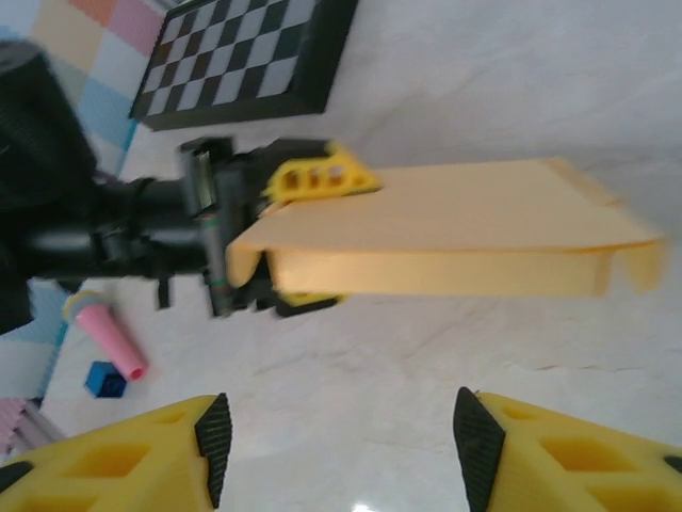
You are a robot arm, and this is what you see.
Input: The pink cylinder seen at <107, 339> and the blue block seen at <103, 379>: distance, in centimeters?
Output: 4.8 centimeters
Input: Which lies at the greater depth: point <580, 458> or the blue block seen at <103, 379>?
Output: It's the blue block seen at <103, 379>.
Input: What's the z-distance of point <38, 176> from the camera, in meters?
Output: Somewhere near 0.194 meters.
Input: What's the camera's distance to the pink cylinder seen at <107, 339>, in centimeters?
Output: Its depth is about 50.3 centimeters.
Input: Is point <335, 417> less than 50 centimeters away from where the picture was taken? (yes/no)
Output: Yes
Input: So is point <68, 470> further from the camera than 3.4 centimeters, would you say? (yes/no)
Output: Yes
